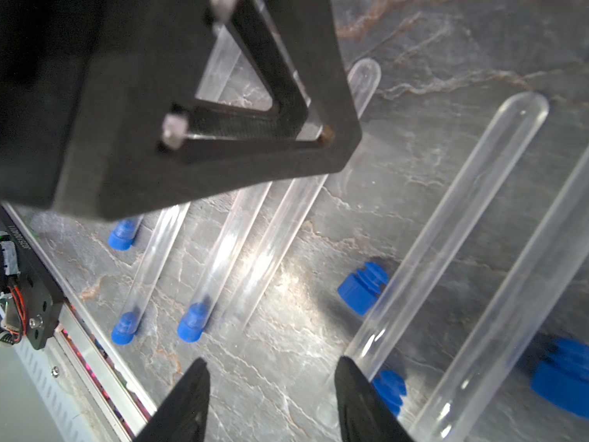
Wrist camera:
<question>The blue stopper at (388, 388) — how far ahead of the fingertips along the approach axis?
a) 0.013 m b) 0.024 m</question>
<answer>a</answer>
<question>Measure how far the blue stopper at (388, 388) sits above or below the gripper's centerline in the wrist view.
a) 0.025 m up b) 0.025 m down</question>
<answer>b</answer>
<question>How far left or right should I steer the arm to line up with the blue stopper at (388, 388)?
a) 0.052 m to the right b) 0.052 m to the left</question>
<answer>a</answer>
